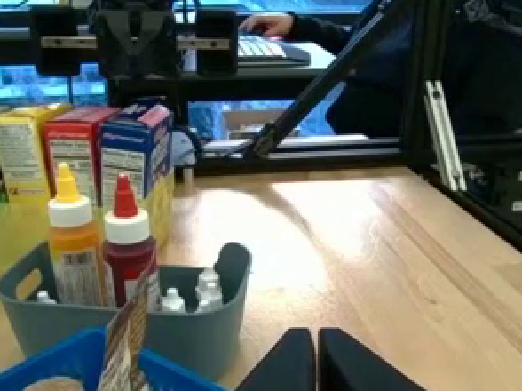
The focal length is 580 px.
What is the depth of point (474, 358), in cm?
39.0
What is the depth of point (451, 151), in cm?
70.9
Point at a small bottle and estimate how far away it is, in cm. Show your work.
Location: (132, 246)
Opposite edges: (103, 245), (155, 241)
Span in pixels = √((155 - 103)² + (245 - 241)²) = 52 px
Physical span ≈ 3.2 cm
Depth = focal length · physical span / span in pixels = 580 · 3.2 / 52 = 35.7 cm
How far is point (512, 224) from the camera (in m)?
0.591
